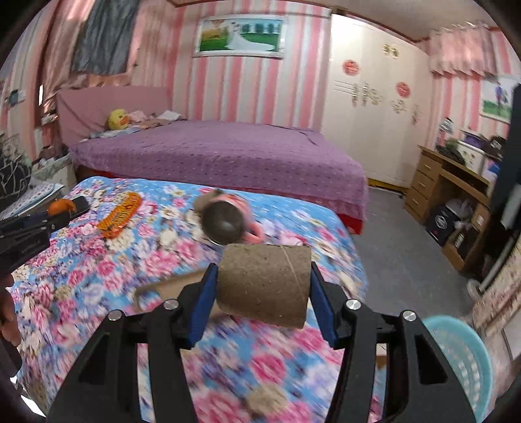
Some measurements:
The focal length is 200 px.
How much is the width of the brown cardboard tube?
2.0 in
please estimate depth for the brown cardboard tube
Depth: 4.0 in.
